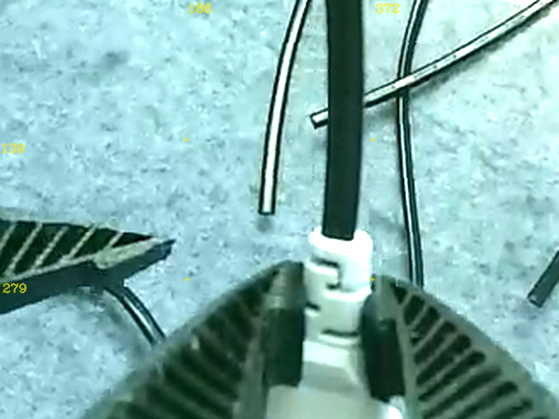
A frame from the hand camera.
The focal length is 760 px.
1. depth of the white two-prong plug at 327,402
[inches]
4.7
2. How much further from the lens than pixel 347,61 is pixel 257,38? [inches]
7.2
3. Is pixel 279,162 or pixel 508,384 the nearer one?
pixel 508,384
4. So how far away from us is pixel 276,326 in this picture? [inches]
4.4
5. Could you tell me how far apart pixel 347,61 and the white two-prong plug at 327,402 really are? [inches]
2.1
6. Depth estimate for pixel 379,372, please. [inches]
4.5
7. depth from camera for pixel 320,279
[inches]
4.4
